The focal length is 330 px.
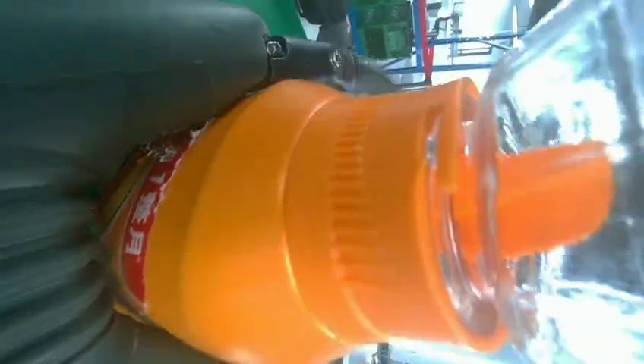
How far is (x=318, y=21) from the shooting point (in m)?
0.787

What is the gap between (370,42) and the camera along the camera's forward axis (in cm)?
253.6
